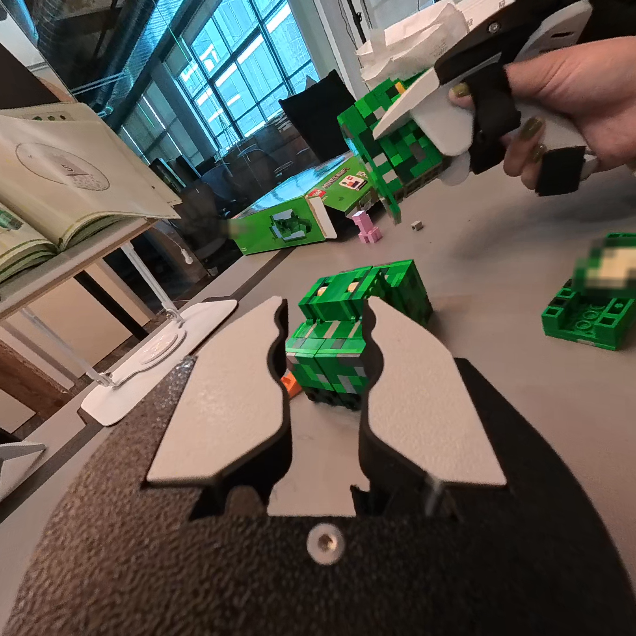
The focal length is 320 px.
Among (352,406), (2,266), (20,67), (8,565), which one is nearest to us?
(352,406)

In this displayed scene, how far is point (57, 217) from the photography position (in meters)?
0.342

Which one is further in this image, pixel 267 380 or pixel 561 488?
pixel 267 380

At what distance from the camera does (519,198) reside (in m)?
0.319

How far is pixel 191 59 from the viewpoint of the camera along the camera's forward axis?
4.752 metres

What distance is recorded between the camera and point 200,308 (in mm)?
534

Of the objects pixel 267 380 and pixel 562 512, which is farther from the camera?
pixel 267 380

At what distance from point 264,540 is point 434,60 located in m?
0.669

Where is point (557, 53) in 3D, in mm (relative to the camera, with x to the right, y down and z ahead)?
(144, -159, 192)

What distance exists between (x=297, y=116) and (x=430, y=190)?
1.132m

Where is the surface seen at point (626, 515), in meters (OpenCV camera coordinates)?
(0.109, 0.070, 0.109)

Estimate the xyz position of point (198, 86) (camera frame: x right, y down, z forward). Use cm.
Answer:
(-184.3, -355.4, 498.0)

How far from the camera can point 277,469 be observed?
0.074 meters

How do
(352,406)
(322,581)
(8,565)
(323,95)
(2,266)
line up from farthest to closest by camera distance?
(323,95)
(2,266)
(8,565)
(352,406)
(322,581)

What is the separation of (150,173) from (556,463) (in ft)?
1.847

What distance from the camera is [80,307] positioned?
322.8cm

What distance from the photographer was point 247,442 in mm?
69

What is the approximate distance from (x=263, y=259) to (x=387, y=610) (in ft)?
1.936

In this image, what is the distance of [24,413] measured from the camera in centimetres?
281.2

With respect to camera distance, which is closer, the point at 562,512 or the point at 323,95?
the point at 562,512

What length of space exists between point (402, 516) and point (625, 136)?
0.875 feet

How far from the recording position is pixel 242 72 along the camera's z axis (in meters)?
4.676

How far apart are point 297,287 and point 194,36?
5.977 meters
